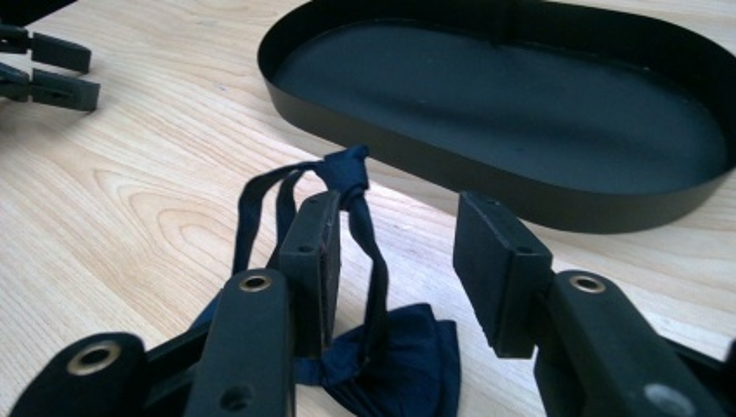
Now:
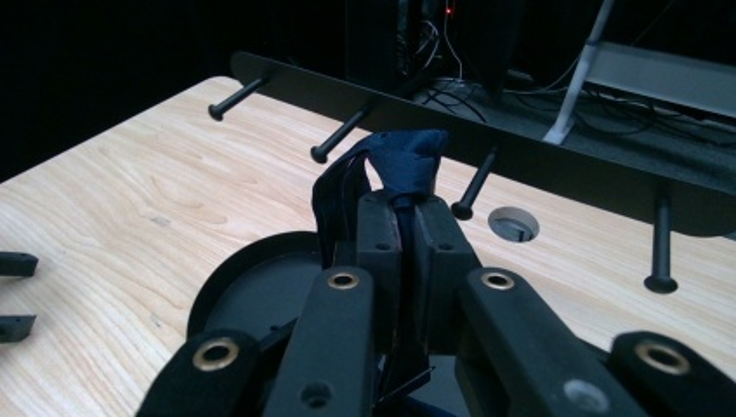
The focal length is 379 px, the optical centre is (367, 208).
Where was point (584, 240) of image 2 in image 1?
out of view
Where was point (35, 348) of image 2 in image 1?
[104, 116]
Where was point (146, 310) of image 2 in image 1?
[208, 81]
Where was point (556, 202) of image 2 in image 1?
out of view
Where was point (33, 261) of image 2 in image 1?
[86, 51]
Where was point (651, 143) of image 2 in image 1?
hidden
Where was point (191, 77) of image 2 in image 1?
out of view
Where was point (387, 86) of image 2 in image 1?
out of view
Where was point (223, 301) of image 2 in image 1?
[287, 63]
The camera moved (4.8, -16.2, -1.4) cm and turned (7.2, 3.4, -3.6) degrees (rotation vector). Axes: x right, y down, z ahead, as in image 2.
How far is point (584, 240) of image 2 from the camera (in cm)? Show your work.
Match in image 1: out of view, so can't triangulate
Depth by eye ≈ 36.0 cm
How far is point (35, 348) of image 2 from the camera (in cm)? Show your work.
Match in image 1: (104, 116)
Lens distortion: small
Without the rotation = (104, 116) rotated by (-7.2, -3.4, 3.6) degrees = (82, 145)
Shift in y = 145 − 348 = -203 px
Pixels from centre = 145 − 208 = -63 px
Depth = (focal length × move down − pixels from centre × move ahead) / shift = (379 × (-16.2) − (-63) × (-1.4)) / (-203) = (-6139.8 − 88.2) / (-203) = -6228 / (-203) = 30.7 cm
